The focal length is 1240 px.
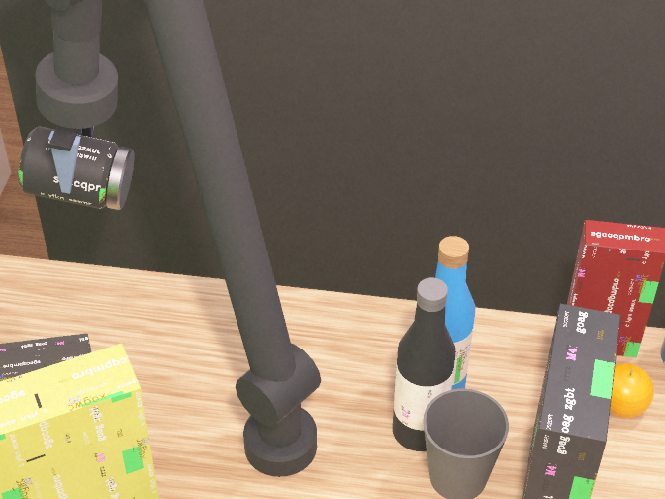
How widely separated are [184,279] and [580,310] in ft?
1.727

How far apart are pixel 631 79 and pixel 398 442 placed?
0.580 m

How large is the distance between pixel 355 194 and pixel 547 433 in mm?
743

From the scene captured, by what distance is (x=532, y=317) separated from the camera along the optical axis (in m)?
1.491

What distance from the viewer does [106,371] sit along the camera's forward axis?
3.613 feet

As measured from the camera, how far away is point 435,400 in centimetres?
128.1

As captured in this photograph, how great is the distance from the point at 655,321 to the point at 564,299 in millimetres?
147

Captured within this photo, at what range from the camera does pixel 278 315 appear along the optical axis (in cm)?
120.7

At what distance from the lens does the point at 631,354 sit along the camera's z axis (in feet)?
4.738

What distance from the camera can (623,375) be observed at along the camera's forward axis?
4.458 ft

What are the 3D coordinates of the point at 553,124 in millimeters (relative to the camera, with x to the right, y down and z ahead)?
(297, -168, 1662)

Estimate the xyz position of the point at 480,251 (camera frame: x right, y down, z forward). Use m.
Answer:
(0.222, 0.004, 1.856)

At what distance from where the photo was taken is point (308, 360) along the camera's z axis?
1.265 metres

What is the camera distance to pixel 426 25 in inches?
62.16

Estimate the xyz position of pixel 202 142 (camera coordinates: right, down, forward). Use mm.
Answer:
(-112, -93, 1075)

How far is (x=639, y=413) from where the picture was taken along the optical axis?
136.3 cm

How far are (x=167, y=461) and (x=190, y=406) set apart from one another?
7.6 centimetres
